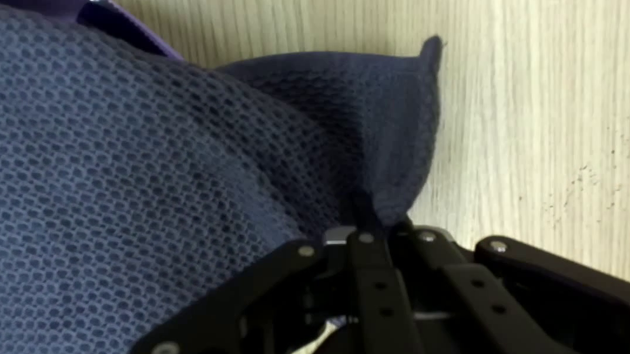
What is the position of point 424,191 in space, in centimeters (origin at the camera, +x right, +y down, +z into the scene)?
(5.6, 0.7, 22.2)

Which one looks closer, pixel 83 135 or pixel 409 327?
pixel 409 327

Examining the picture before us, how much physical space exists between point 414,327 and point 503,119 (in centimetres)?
15.7

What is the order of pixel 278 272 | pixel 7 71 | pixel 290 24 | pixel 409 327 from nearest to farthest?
pixel 409 327 < pixel 278 272 < pixel 7 71 < pixel 290 24

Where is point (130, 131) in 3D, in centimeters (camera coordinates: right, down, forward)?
(-7.3, -1.8, 16.7)

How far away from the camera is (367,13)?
20.2 centimetres

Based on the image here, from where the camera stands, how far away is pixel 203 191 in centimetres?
17.7

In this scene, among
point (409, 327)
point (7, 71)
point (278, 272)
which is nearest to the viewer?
point (409, 327)

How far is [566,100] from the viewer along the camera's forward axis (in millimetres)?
206

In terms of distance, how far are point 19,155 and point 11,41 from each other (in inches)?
1.76

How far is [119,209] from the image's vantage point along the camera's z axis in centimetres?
17.6

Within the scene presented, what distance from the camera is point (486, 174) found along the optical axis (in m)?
0.218

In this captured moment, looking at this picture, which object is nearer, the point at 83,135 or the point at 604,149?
the point at 83,135

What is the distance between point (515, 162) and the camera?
215 millimetres

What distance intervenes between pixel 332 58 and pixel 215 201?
0.079 meters

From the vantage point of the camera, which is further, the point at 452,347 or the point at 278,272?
the point at 278,272

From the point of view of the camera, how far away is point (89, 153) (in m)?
0.169

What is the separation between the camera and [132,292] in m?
0.180

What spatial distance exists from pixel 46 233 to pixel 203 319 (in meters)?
0.123

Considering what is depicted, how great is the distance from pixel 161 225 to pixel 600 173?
0.678ft

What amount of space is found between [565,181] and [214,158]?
0.169 m

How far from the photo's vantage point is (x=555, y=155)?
213mm

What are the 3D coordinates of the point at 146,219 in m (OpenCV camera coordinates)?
(-0.071, 0.018, 0.177)
